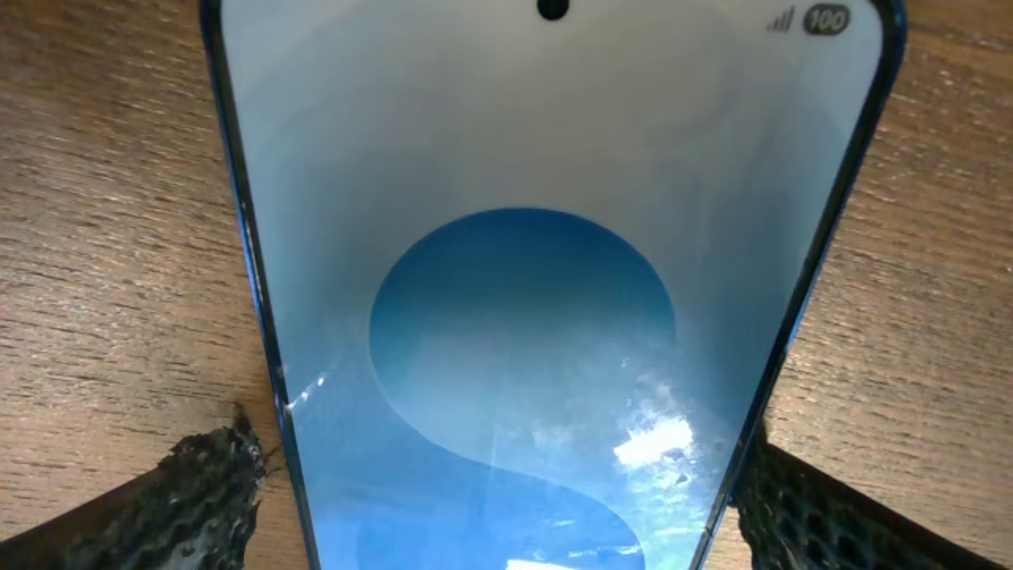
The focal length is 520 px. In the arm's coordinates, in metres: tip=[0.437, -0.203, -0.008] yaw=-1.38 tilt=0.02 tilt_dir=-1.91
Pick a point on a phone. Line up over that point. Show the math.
Phone: pixel (543, 174)
Going straight down, the gripper lands at: (501, 467)
Gap right in the image ≈ 0.006 m
Gap up in the image ≈ 0.056 m
Image right, in the arm's axes = (cos(yaw), sin(yaw)) = (cos(-1.38), sin(-1.38)) = (0.190, -0.982)
Image up, in the arm's axes = (-sin(yaw), cos(yaw)) = (0.982, 0.190)
Move = gap right · image right + gap up · image up = 0.006 · (0.190, -0.982) + 0.056 · (0.982, 0.190) = (0.056, 0.005) m
Target = tip + move = (0.437, -0.203) + (0.056, 0.005) = (0.493, -0.198) m
Distance to move = √(0.056² + 0.005²) = 0.056 m
Lined up before moving (within 0.02 m)? 0.056 ≥ 0.02, so no
